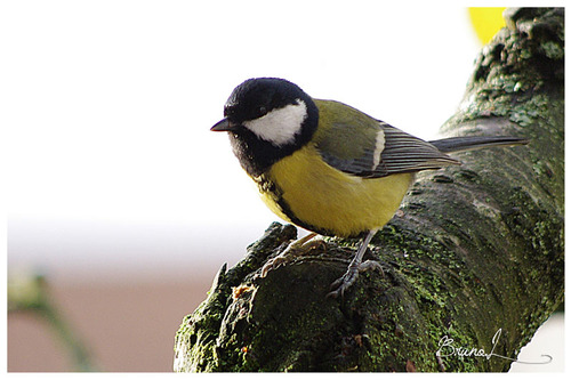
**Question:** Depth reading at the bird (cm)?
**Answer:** about 35.1 cm

